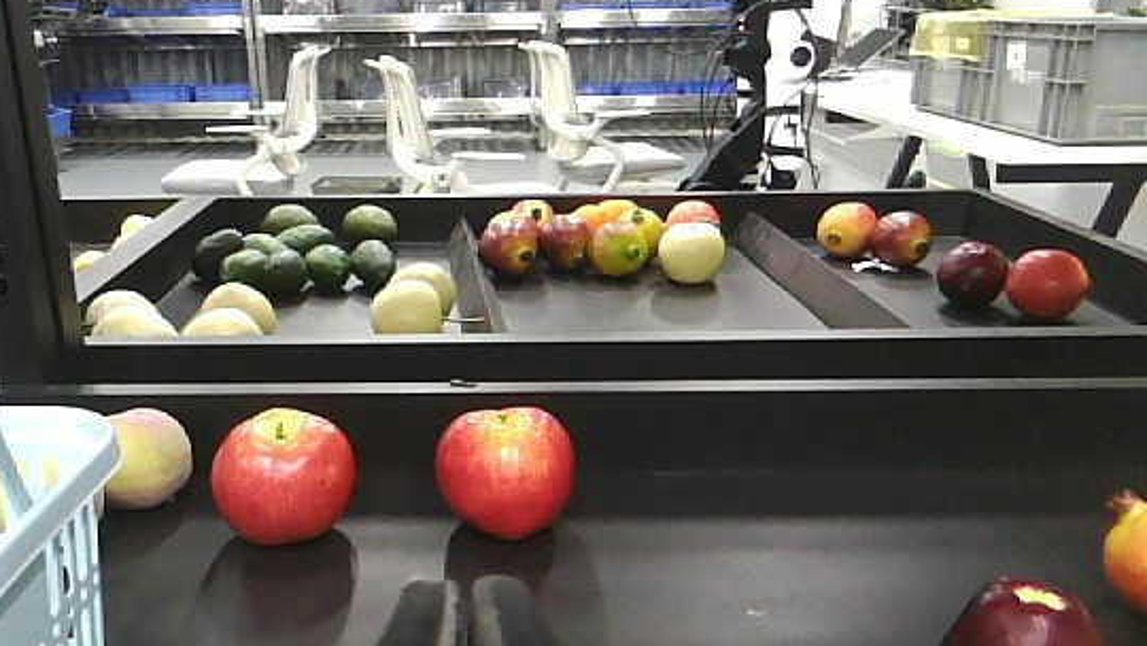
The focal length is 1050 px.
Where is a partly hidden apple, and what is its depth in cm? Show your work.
Location: (1050, 279)
Endpoints: (1020, 256), (1074, 310)
Apparent span = sqrt((1074 - 1020)**2 + (310 - 256)**2) = 76 px
Physical span ~ 8.1 cm
Distance = focal length * physical span / apparent span = 1050 * 8.1 / 76 = 111.9 cm
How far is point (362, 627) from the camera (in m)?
0.636
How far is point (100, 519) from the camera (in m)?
0.765
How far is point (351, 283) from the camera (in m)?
1.386
